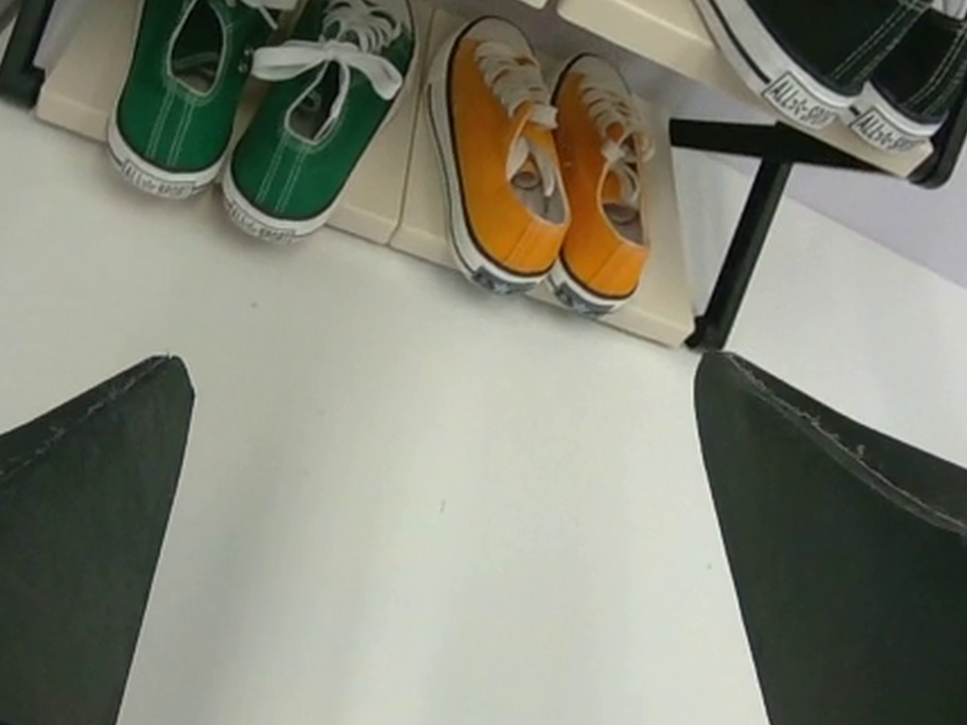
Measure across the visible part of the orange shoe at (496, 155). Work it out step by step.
Physical size ≈ 7.5 cm
Edge pixels: (443, 164), (555, 146)
Size in pixels = √((555 - 443)² + (164 - 146)²) = 113 px
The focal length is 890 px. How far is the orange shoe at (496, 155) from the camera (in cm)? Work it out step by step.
Distance = focal length · physical size / size in pixels = 890 · 7.5 / 113 = 59.1 cm
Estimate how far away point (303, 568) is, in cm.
44.7
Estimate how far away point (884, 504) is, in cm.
8.5
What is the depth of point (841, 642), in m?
0.095
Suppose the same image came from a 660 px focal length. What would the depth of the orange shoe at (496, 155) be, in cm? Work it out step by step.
Distance = focal length · physical size / size in pixels = 660 · 7.5 / 113 = 43.8 cm
